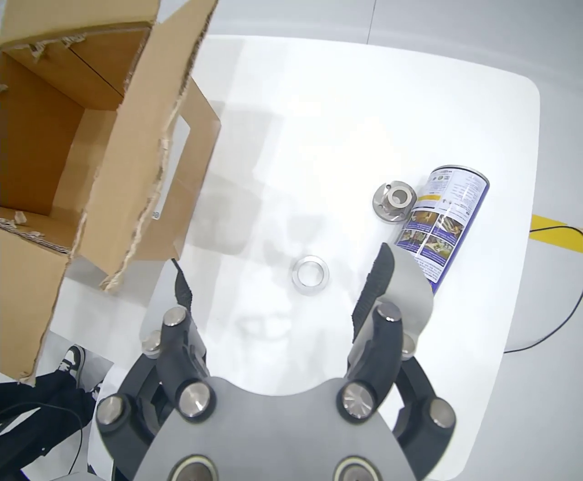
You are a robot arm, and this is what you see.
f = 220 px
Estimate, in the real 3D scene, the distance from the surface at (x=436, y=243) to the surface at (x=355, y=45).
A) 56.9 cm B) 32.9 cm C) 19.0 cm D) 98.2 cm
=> B
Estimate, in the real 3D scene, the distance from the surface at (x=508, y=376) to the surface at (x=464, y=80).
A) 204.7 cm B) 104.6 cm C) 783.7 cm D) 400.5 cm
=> B
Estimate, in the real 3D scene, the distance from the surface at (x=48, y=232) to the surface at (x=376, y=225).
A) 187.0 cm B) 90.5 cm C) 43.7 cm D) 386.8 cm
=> C
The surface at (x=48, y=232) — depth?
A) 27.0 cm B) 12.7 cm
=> A
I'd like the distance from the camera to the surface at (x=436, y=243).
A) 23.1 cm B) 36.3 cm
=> A
